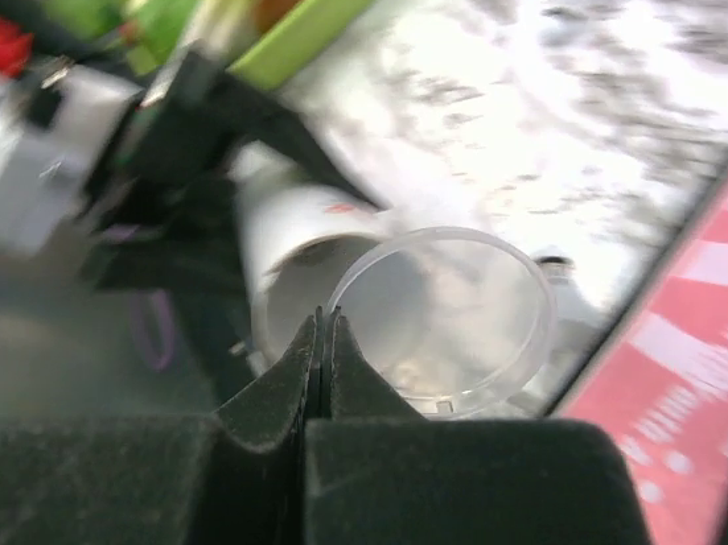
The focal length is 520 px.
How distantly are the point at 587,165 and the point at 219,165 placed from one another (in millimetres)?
304

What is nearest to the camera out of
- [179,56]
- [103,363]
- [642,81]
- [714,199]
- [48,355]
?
[179,56]

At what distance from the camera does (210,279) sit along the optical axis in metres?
0.257

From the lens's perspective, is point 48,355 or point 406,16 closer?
point 406,16

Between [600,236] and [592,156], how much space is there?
0.229ft

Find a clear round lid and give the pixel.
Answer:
(452, 321)

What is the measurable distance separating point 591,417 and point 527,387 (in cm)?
6.9

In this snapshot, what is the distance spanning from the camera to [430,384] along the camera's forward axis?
17.8 centimetres

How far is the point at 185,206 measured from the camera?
0.264 meters

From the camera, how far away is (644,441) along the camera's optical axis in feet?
1.065

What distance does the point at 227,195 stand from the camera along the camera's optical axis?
0.293 metres

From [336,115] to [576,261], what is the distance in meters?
0.286

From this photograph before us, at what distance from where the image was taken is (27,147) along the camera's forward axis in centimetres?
15.3

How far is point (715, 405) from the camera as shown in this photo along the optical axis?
32.0cm

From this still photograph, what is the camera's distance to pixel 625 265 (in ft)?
1.308

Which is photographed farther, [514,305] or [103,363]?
[103,363]

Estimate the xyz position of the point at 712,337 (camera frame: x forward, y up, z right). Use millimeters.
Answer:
(335, -41, 223)

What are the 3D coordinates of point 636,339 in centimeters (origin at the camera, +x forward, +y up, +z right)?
(34.9, -4.5, 18.1)
